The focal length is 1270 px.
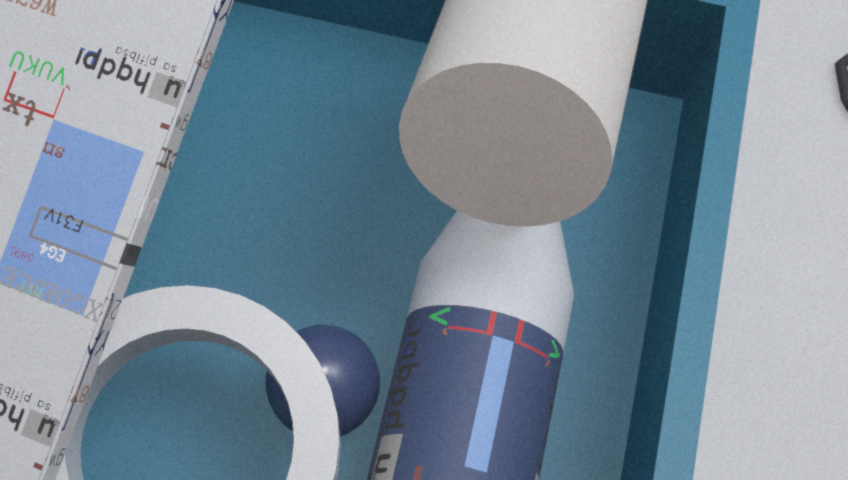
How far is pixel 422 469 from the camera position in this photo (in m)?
0.429

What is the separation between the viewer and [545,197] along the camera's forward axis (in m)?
0.407

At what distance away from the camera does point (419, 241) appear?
525 mm

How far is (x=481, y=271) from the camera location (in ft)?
1.499

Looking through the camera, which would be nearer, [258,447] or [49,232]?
[49,232]

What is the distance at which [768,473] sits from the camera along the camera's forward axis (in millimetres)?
496

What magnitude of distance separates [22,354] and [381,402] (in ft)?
0.471

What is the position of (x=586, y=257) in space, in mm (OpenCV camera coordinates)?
(67, 7, 526)

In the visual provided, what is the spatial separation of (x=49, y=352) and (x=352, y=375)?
4.24 inches

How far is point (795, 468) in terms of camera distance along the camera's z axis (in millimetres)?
497

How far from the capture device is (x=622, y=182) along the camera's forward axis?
54.0 centimetres

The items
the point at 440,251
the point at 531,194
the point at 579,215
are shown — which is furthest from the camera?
the point at 579,215

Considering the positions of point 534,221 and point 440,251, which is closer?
point 534,221

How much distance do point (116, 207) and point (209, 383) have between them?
0.357 feet

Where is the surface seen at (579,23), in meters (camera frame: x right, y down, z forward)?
(0.048, -0.067, 0.392)

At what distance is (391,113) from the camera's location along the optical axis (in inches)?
21.60
